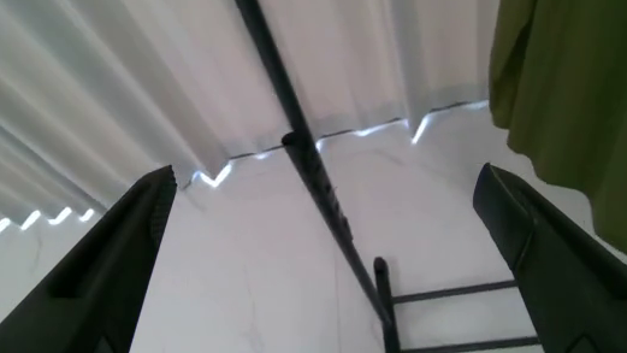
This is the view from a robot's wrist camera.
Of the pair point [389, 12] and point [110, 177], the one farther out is point [110, 177].
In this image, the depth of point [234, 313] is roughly 1.21 m.
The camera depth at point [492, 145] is 1.32 m.
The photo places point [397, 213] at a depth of 1.27 m.
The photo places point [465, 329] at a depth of 1.00 m.
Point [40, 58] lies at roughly 1.14 m from the camera.
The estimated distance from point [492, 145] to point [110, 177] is 1.47 m.
